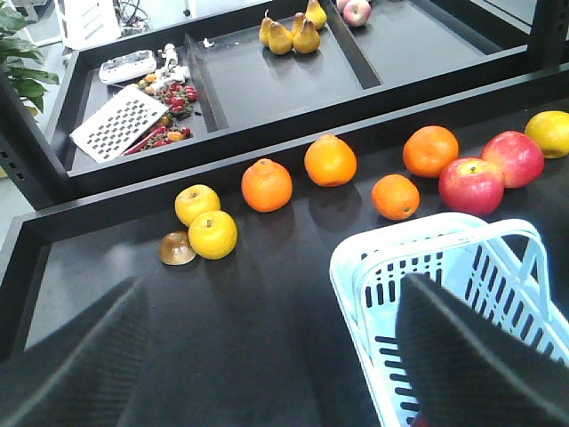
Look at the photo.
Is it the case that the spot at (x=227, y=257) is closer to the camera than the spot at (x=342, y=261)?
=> Nope
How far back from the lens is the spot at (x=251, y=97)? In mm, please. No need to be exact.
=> Around 1125 mm
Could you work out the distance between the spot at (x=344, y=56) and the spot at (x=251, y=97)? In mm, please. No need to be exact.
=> Around 287 mm
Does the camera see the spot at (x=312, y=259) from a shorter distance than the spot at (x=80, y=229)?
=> Yep
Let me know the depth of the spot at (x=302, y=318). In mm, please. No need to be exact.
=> Around 631 mm
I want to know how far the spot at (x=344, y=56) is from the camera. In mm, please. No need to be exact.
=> Around 1192 mm
